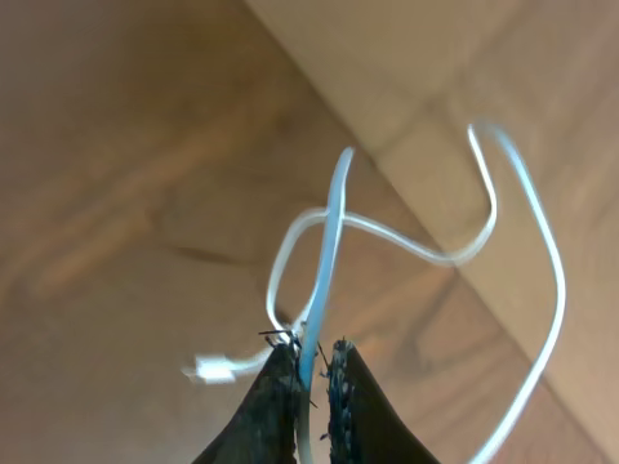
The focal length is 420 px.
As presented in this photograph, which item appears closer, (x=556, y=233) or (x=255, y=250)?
(x=556, y=233)

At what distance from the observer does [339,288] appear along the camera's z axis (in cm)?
33.9

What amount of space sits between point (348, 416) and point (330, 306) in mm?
269

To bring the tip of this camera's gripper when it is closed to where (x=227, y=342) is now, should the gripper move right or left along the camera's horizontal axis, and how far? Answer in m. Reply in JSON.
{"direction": "left", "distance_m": 0.060}

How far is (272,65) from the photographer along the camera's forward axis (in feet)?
1.198

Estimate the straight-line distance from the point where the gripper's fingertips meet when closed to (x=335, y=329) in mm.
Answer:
240

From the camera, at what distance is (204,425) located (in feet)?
0.974

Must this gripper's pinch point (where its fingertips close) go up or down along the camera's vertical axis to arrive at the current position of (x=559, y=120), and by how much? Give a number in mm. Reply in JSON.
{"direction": "up", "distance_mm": 87}

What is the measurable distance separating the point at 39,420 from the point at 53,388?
21mm

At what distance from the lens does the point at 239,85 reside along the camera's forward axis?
13.94 inches

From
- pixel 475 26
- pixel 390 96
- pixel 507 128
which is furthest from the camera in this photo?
pixel 390 96

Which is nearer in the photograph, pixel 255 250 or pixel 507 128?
pixel 507 128

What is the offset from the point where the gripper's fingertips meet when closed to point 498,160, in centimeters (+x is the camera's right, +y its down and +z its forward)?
(11.2, -7.6, 15.0)

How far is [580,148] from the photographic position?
0.648 ft

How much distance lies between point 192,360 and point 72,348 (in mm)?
82

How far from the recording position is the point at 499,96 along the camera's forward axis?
0.217 metres

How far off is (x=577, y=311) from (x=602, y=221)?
0.288 feet

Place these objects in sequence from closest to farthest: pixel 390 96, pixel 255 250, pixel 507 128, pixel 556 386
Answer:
pixel 507 128
pixel 390 96
pixel 255 250
pixel 556 386

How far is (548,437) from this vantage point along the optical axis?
0.351 metres

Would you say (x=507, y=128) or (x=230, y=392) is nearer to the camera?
(x=507, y=128)

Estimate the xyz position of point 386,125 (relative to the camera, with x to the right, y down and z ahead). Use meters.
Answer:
(0.059, -0.082, 0.321)

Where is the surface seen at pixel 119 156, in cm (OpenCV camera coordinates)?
(-14.7, -5.9, 32.1)

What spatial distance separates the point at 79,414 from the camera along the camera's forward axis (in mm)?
281

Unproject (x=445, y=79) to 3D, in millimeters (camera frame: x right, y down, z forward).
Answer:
(79, -88, 241)

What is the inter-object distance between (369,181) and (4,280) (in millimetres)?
286

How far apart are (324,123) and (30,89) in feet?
0.766

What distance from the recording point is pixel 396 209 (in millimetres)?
363
